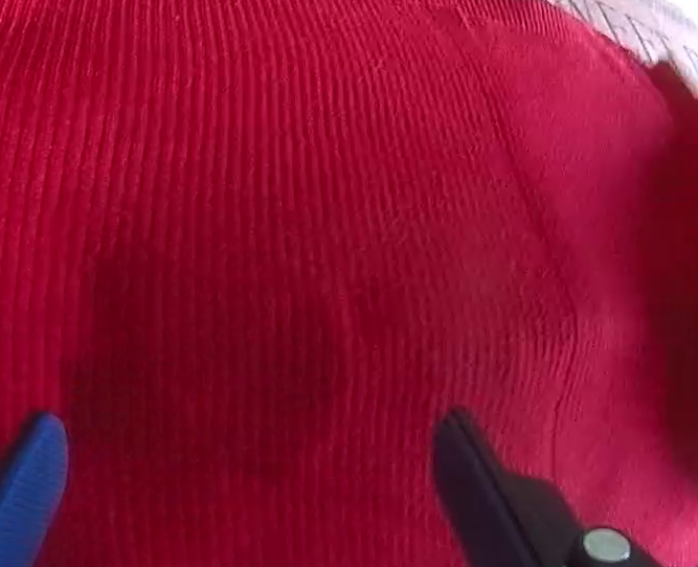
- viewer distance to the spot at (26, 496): 89 mm.
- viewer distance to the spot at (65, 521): 122 mm.
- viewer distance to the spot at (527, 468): 190 mm.
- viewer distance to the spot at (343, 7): 212 mm.
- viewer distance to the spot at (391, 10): 228 mm.
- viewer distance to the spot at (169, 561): 131 mm.
